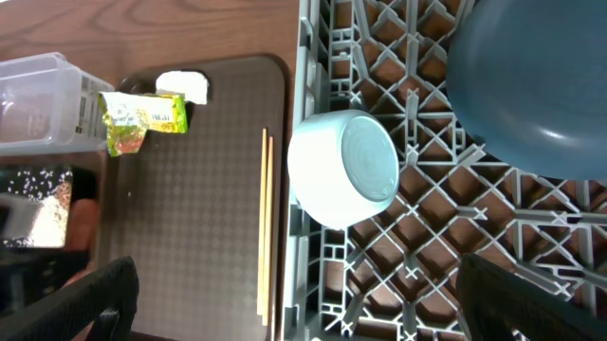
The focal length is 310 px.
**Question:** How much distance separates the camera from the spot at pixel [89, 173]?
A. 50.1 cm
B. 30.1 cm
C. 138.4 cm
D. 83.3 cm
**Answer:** A. 50.1 cm

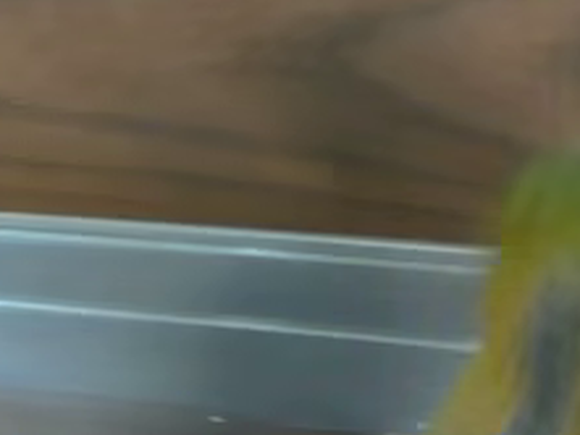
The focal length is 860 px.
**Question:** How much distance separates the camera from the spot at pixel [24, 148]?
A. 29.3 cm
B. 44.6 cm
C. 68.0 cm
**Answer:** A. 29.3 cm

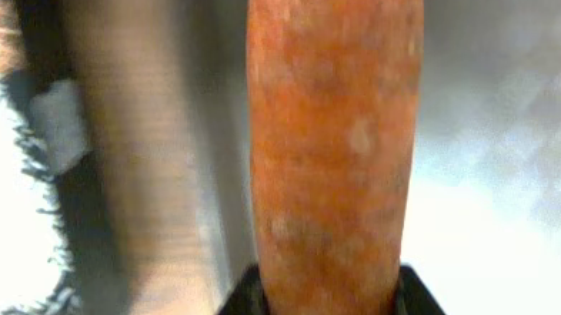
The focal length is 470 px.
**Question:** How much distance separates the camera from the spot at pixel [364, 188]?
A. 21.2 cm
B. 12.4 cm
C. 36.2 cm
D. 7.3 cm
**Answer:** D. 7.3 cm

